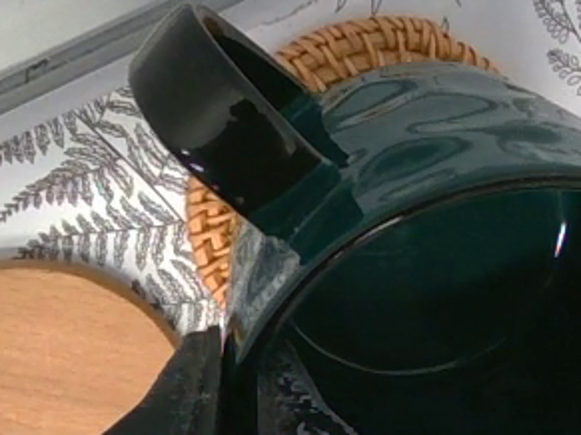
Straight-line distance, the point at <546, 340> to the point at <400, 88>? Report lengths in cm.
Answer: 6.4 cm
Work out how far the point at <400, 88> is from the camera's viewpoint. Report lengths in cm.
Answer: 17.2 cm
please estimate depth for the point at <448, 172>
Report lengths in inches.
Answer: 4.9 in
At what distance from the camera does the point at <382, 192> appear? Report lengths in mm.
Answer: 124 mm
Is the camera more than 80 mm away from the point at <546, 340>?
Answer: Yes
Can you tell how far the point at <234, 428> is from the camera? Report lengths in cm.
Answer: 12.4 cm
